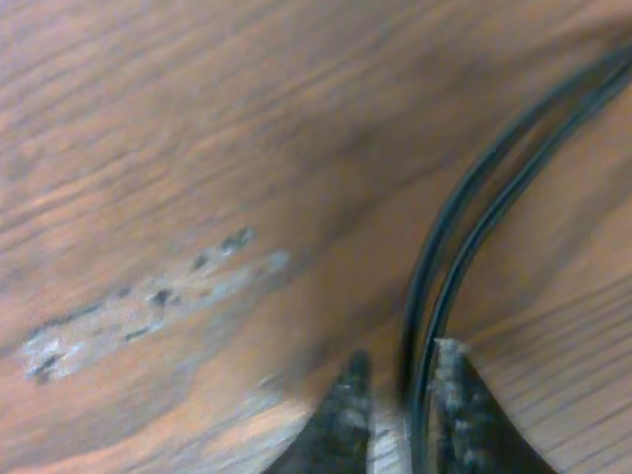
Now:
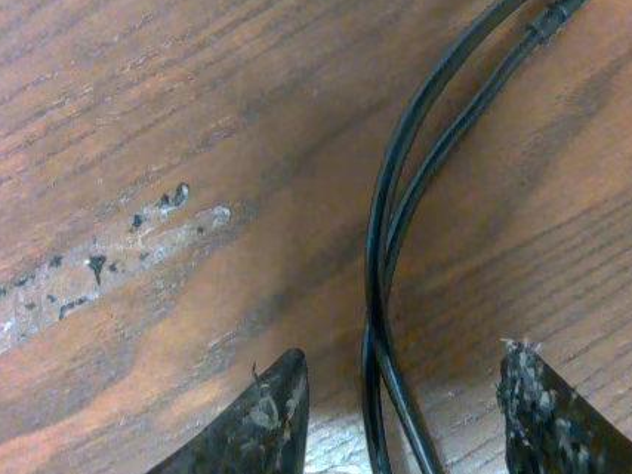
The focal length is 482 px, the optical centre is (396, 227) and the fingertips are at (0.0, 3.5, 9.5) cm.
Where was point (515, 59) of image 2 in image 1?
[563, 135]
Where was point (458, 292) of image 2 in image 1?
[497, 348]
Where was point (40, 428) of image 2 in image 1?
[96, 449]
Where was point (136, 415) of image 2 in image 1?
[187, 444]
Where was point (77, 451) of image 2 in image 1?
out of view
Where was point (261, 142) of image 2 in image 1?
[321, 196]
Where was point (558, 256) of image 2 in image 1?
[595, 320]
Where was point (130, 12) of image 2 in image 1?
[211, 69]
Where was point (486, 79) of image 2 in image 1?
[536, 151]
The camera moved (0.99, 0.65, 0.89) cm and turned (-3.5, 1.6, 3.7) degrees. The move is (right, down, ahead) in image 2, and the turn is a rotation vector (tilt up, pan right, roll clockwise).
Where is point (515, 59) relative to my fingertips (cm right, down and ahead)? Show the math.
Match in image 1: (563, 135)
Lens distortion: small
Corrected for the turn = (563, 135) rotated by (3.5, -1.6, -3.7) degrees = (543, 95)
Parallax in y = 95 − 59 = 36 px
Pixels from centre = 95 − 227 = -132 px
Depth = (focal length × move down − pixels from centre × move ahead) ÷ parallax = (482 × 0.65 − (-132) × 0.89) ÷ 36 = (313.3 − (-117.48)) ÷ 36 = 430.78 ÷ 36 = 12.0 cm
Right of the camera = (x − centre x) × depth ÷ focal length = (515 − 396) × 12.0 ÷ 482 = 3.0 cm
Down from the camera = (y − centre y) × depth ÷ focal length = (59 − 227) × 12.0 ÷ 482 = -4.2 cm
From the fingertips = (right, down, depth) − fingertips = (3.0, -4.2, 12.0) − (0.0, 3.5, 9.5) = (3.0, -7.7, 2.5) cm
Between the fingers? no
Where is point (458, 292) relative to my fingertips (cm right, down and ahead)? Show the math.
Match in image 1: (497, 348)
Lens distortion: small
Corrected for the turn = (497, 348) rotated by (3.5, -1.6, -3.7) degrees = (488, 310)
Parallax in x = 488 − 458 = 30 px
Pixels from centre = 488 − 396 = 92 px
Depth = (focal length × move right − pixels from centre × move ahead) ÷ parallax = (482 × 0.99 − 92 × 0.89) ÷ 30 = (477.18 − 81.88) ÷ 30 = 395.3 ÷ 30 = 13.2 cm
Right of the camera = (x − centre x) × depth ÷ focal length = (458 − 396) × 13.2 ÷ 482 = 1.7 cm
Down from the camera = (y − centre y) × depth ÷ focal length = (292 − 227) × 13.2 ÷ 482 = 1.8 cm
From the fingertips = (right, down, depth) − fingertips = (1.7, 1.8, 13.2) − (0.0, 3.5, 9.5) = (1.7, -1.7, 3.7) cm
Between the fingers? no
